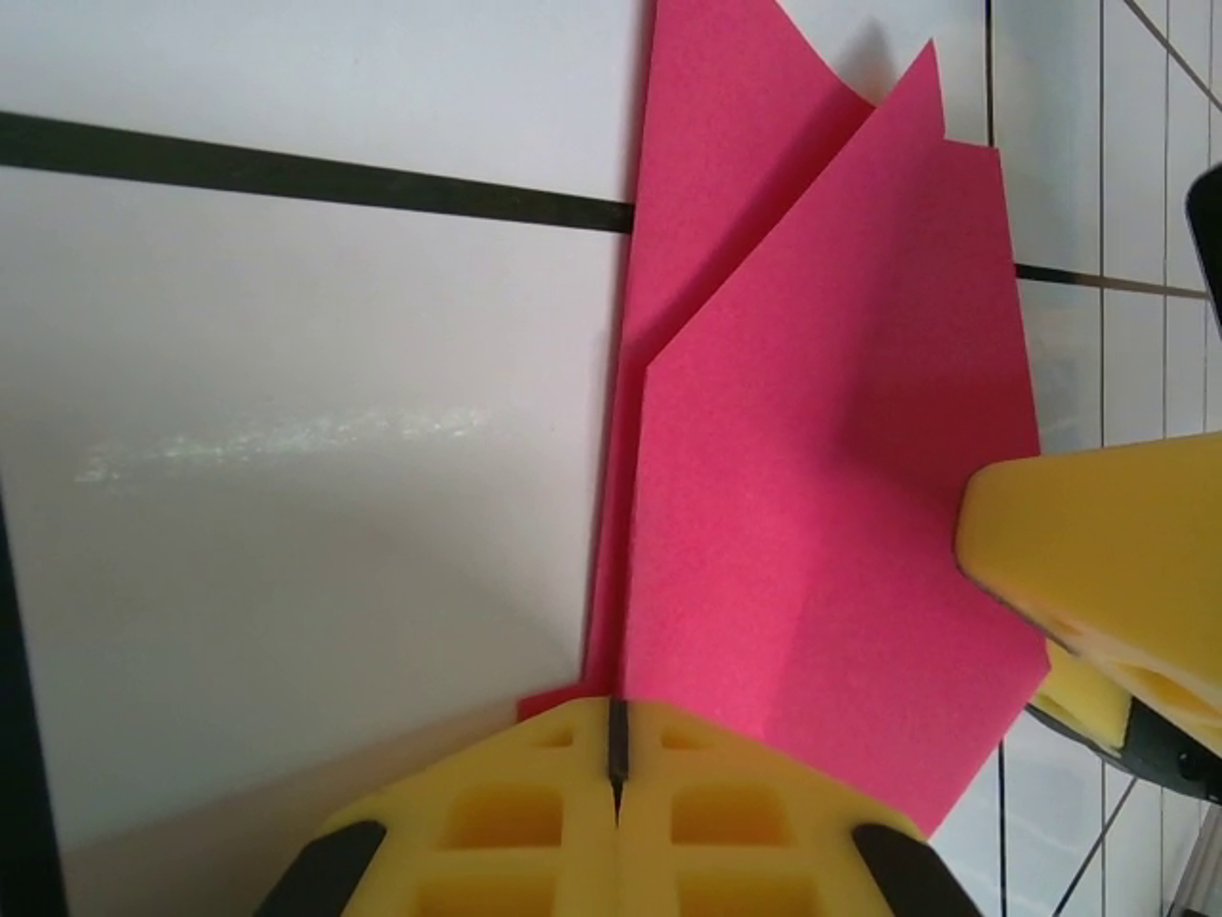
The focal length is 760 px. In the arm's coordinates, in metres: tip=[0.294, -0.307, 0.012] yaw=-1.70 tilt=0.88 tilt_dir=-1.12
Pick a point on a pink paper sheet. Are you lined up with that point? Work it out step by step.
Pink paper sheet: at (829, 400)
Where the gripper would land if it went straight down: (589, 727)
Offset right in the image ≈ 0.050 m
Offset up in the image ≈ 0.044 m
Image right, in the arm's axes = (cos(yaw), sin(yaw)) = (cos(-1.70), sin(-1.70)) = (-0.129, -0.992)
Image up, in the arm's axes = (-sin(yaw), cos(yaw)) = (0.992, -0.129)
Move = offset right * image right + offset up * image up = 0.050 * (-0.129, -0.992) + 0.044 * (0.992, -0.129) = (0.037, -0.055) m
New position = tip + move = (0.294, -0.307) + (0.037, -0.055) = (0.331, -0.362) m
Distance to move = sqrt(0.037^2 + (-0.055)^2) = 0.066 m
Lined up (within 0.02 m)? 0.066 >= 0.02, so no
